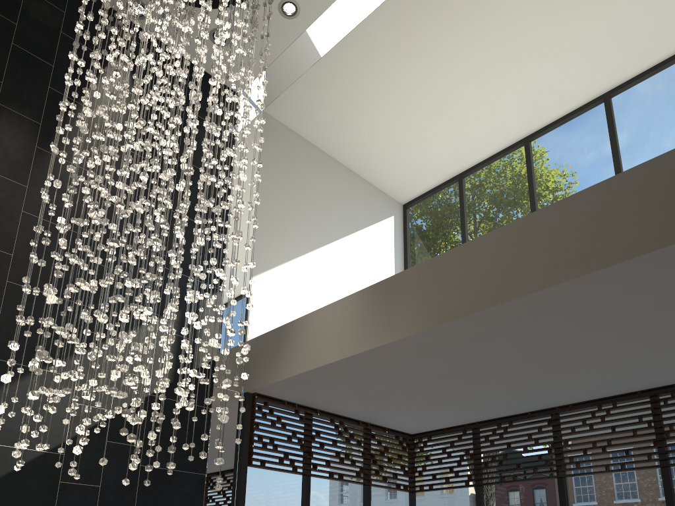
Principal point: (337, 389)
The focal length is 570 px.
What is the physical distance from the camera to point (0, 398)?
370cm

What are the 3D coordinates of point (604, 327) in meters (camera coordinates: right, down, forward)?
(1.68, -0.39, 3.57)

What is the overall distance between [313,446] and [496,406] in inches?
69.0

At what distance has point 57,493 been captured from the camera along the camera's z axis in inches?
151

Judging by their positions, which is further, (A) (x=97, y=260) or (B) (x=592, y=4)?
(B) (x=592, y=4)

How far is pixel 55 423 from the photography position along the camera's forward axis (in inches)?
154

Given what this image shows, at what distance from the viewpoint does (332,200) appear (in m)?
6.52

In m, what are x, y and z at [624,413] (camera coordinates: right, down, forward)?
(2.45, 0.20, 4.84)

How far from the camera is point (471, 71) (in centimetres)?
550

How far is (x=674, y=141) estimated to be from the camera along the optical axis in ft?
16.8

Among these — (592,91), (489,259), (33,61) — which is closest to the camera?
(489,259)

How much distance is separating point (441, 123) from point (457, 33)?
1086 mm

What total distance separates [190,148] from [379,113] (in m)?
3.49

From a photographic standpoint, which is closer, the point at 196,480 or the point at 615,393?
the point at 196,480

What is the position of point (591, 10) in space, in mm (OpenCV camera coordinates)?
(2182, -3259, 4882)

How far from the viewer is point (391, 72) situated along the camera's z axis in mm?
5526

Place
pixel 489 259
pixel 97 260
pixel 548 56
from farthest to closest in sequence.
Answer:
pixel 548 56 → pixel 489 259 → pixel 97 260

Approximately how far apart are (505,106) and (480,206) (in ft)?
3.52

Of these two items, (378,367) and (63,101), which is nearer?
(63,101)

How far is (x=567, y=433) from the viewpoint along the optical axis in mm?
5158

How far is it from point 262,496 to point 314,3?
4.27 metres

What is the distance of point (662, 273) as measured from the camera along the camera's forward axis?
115 inches

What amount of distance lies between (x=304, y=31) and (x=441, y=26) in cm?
122
